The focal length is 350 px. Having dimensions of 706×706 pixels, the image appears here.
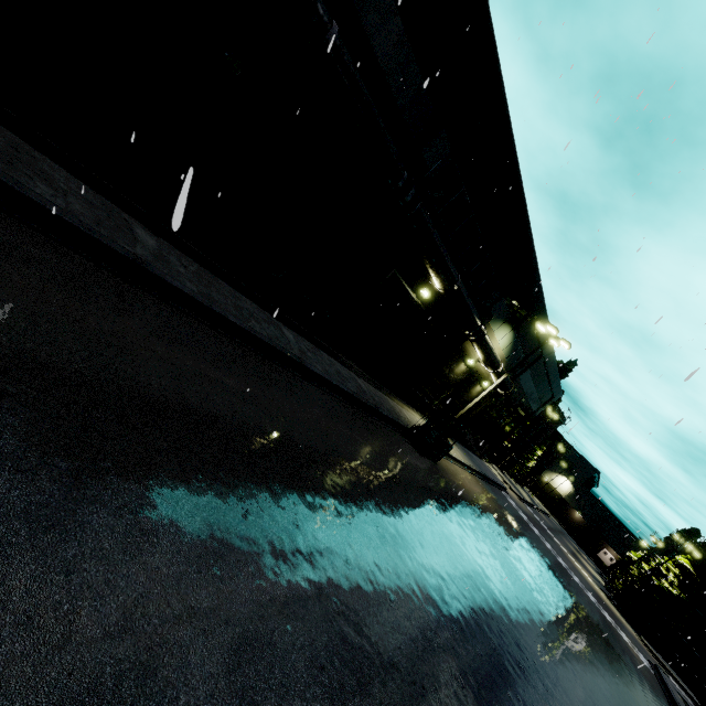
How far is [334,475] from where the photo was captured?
739 cm

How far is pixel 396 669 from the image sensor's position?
15.2 feet

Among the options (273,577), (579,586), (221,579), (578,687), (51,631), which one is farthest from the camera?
(579,586)

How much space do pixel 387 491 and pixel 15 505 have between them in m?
7.78

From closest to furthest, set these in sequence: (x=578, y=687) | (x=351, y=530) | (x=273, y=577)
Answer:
(x=273, y=577) → (x=351, y=530) → (x=578, y=687)

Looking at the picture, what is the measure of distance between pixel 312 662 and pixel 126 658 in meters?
1.99

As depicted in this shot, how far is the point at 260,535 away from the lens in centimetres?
446

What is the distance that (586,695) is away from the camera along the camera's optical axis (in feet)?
32.2

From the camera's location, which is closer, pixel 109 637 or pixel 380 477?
pixel 109 637

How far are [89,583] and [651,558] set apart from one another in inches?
2983

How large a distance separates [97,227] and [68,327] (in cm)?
302

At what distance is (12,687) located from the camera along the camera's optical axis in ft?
6.66

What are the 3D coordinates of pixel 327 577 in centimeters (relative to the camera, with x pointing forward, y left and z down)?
(487, 36, 310)

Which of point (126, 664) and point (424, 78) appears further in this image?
point (424, 78)

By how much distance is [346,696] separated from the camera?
12.3 feet

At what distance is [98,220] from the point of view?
6.75m

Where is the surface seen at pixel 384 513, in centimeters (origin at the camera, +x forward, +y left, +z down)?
(800, -71, 364)

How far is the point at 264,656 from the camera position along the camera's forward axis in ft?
11.0

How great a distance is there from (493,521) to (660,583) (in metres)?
35.0

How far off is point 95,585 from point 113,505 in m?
0.71

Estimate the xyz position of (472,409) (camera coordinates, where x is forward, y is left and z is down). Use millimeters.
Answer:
(29234, -9912, 4705)

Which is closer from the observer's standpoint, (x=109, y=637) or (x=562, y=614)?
(x=109, y=637)

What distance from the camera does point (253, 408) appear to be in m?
6.72
